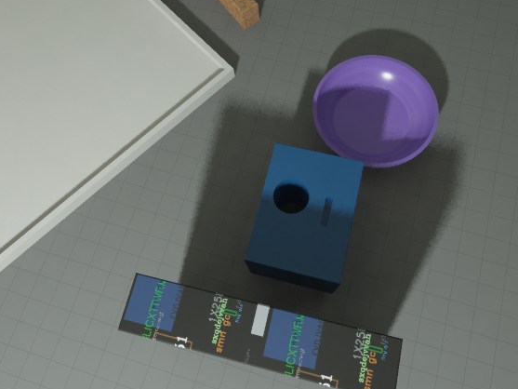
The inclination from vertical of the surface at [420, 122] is 45°.
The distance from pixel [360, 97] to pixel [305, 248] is 16 cm.
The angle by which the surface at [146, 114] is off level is 0°.
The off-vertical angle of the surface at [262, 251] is 90°.
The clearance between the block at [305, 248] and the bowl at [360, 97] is 1 cm.
